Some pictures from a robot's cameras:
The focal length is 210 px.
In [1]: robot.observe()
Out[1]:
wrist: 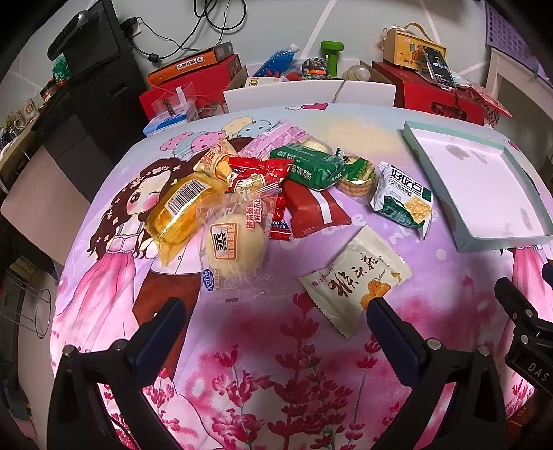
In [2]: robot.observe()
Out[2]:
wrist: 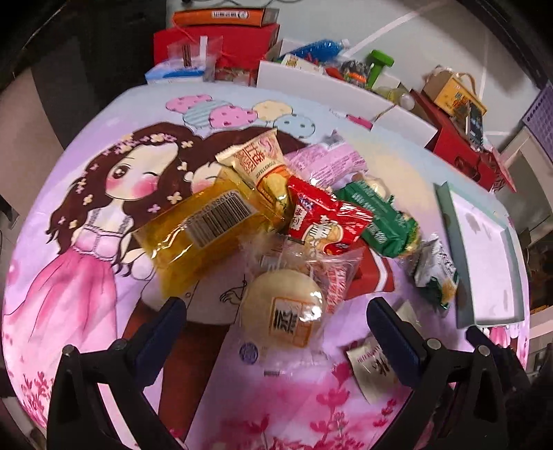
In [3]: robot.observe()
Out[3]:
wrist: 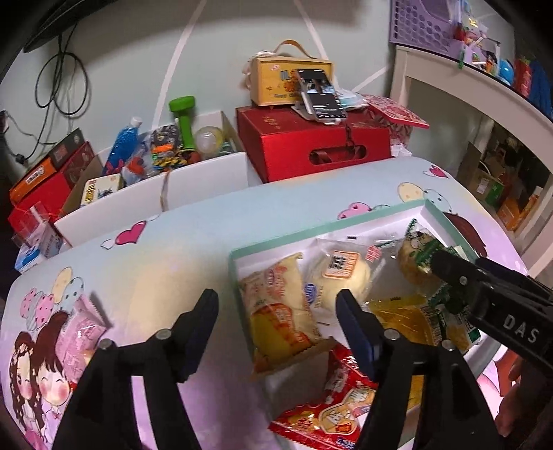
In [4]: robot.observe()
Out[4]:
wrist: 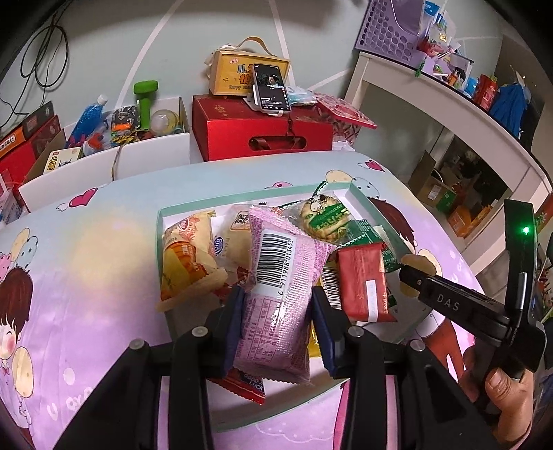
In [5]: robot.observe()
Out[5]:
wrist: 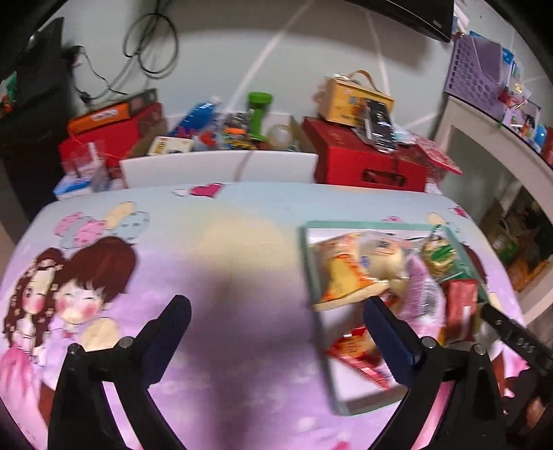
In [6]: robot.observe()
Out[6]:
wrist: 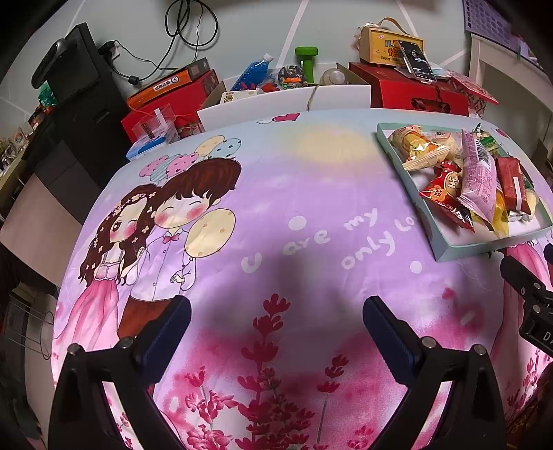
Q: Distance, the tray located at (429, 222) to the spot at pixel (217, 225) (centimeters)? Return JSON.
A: {"answer_cm": 23.5}
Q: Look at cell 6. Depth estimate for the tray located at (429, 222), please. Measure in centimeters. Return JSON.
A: {"answer_cm": 17.5}
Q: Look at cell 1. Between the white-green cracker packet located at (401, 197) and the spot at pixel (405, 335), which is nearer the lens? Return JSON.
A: {"answer": "spot at pixel (405, 335)"}
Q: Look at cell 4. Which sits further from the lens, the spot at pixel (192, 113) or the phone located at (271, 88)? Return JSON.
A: {"answer": "spot at pixel (192, 113)"}
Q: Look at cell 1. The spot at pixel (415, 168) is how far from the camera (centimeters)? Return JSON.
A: {"answer_cm": 24.3}
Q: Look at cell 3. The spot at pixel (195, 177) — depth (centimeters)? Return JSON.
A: {"answer_cm": 31.6}
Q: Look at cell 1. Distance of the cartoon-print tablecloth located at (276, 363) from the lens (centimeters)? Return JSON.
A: {"answer_cm": 15.0}
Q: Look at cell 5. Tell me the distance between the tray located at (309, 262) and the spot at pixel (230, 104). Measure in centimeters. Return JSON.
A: {"answer_cm": 57.0}
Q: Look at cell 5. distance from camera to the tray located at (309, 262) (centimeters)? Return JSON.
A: {"answer_cm": 25.1}
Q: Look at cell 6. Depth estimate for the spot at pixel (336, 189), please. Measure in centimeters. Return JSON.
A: {"answer_cm": 24.3}
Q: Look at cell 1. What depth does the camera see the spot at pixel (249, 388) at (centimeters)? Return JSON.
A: {"answer_cm": 14.1}
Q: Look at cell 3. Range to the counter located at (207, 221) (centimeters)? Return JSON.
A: {"answer_cm": 27.9}
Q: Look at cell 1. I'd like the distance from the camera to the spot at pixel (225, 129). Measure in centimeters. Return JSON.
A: {"answer_cm": 35.3}
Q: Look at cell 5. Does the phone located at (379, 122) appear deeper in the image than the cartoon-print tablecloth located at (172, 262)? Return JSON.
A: {"answer": true}
